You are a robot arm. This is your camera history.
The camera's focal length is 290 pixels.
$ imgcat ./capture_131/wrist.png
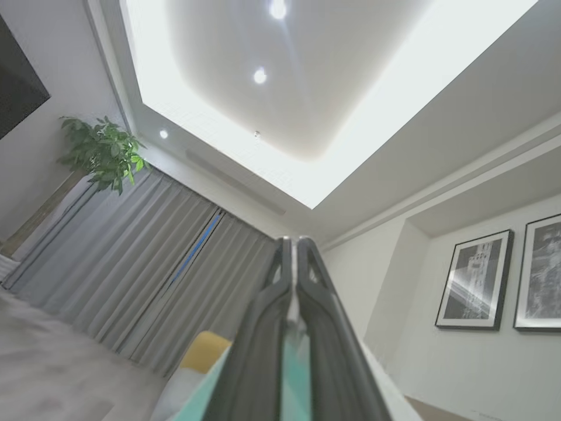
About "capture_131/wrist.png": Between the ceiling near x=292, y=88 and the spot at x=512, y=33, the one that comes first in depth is the spot at x=512, y=33.
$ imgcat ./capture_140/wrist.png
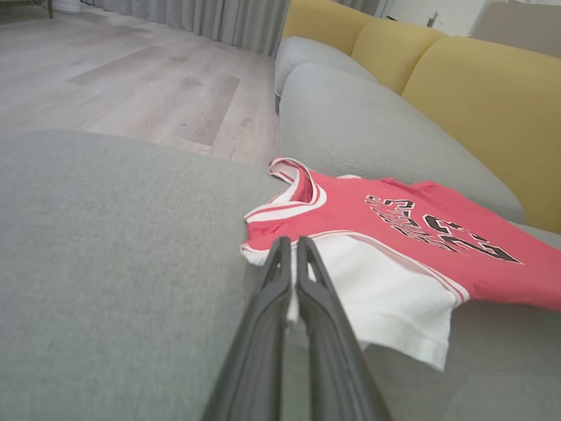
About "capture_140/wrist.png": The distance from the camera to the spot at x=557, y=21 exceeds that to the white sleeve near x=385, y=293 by 0.9m.
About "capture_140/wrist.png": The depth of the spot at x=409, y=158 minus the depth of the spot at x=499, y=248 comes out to 0.3m.
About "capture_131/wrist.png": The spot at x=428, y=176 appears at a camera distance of 2.2m.
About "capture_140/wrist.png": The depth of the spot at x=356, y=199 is 0.3m.
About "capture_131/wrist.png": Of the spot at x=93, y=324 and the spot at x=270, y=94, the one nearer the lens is the spot at x=270, y=94.
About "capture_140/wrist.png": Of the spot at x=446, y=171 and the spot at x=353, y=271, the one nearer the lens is the spot at x=353, y=271.
